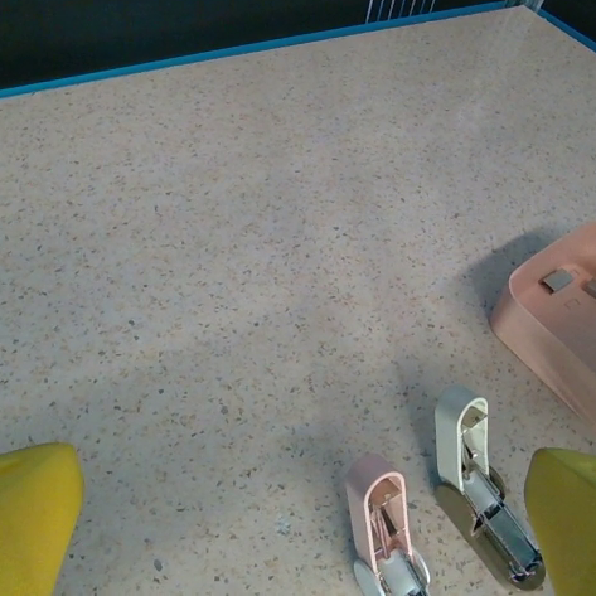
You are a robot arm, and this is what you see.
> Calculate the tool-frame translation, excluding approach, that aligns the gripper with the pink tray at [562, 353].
Right 157 millimetres / down 94 millimetres
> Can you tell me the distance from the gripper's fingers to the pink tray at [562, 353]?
258 millimetres
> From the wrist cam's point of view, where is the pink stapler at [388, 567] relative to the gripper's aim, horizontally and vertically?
Right 42 millimetres / down 148 millimetres
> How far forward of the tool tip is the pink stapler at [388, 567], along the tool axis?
79 millimetres
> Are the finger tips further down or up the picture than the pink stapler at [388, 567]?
Up
